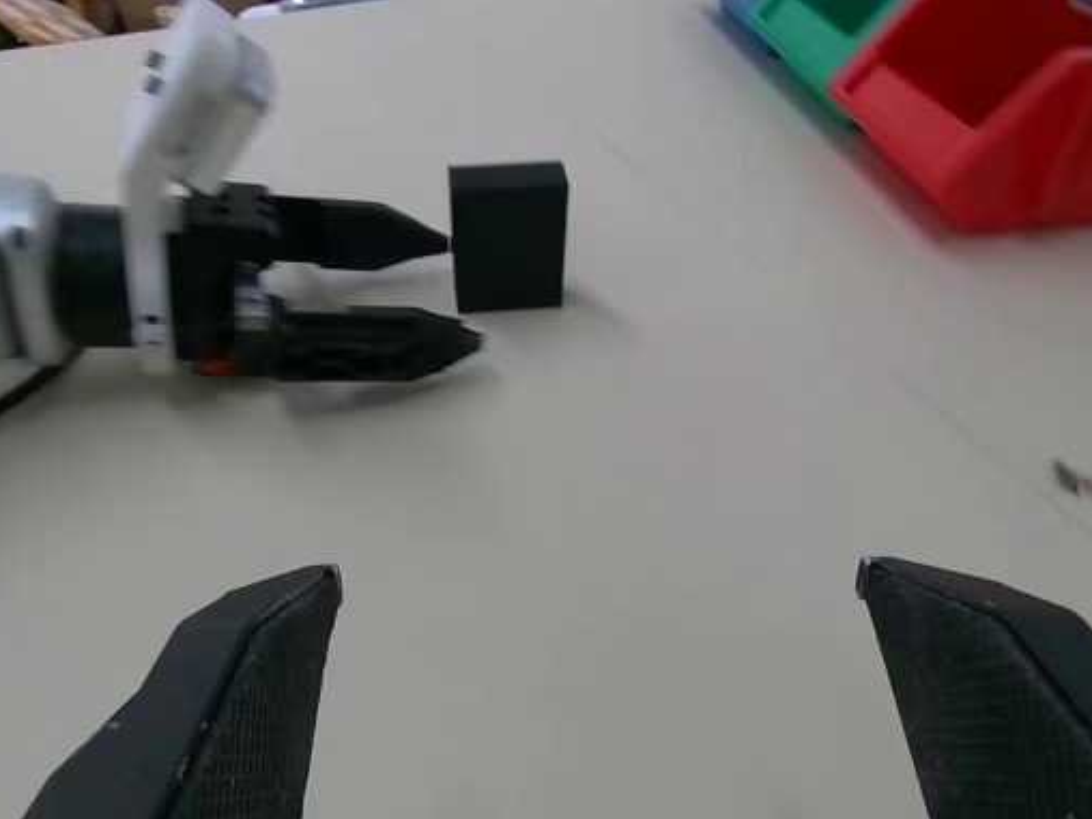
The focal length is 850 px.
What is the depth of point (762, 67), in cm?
53.6
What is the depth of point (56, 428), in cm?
29.7
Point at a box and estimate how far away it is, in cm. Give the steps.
Location: (508, 235)
Edge pixels: (507, 165), (512, 309)
Size in pixels = √((512 − 507)² + (309 − 165)²) = 144 px
Real size ≈ 5.6 cm
Depth = focal length × real size / size in pixels = 850 × 5.6 / 144 = 33.1 cm
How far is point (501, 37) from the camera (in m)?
0.567
